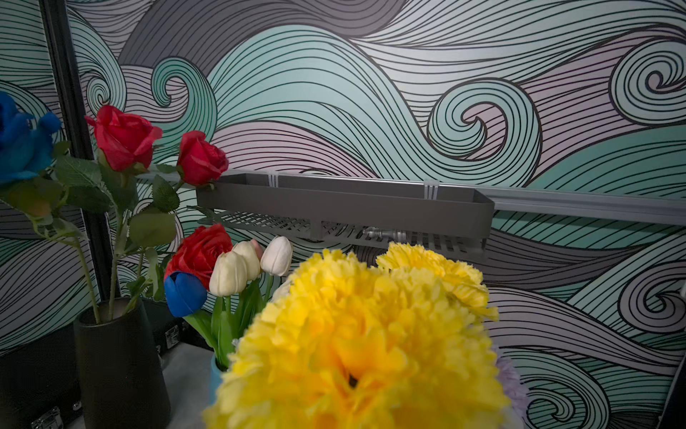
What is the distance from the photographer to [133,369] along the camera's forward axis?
1.169ft

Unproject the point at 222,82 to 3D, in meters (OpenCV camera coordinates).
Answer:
(-0.250, -0.238, 0.474)

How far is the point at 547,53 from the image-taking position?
33.4 cm

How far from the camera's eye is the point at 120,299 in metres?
0.36

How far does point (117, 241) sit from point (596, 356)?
71.7cm

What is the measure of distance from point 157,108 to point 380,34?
0.49m

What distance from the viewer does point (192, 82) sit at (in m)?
0.49

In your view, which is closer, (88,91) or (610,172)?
(610,172)

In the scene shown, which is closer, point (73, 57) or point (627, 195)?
point (627, 195)

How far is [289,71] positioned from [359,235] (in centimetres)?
31.8

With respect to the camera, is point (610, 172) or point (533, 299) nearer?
point (610, 172)

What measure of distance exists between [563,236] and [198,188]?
55.0cm

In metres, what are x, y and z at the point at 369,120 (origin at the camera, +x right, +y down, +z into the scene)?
(0.035, -0.149, 0.419)

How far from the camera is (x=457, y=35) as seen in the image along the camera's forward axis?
14.09 inches

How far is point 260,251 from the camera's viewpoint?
0.995 feet

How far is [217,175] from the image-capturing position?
31.3cm

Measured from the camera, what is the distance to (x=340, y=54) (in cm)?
40.8
